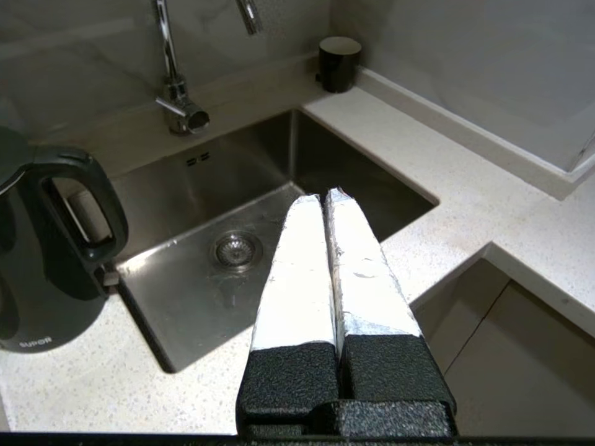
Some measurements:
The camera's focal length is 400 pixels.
the depth at point <216, 337>?
A) 74.1 centimetres
B) 52.2 centimetres
-> A
which is deeper point <5, 323> or point <311, 94>
A) point <5, 323>
B) point <311, 94>
-> B
Please identify which of point <138, 371> and point <284, 202> is nearest the camera.
A) point <284, 202>
B) point <138, 371>
-> B
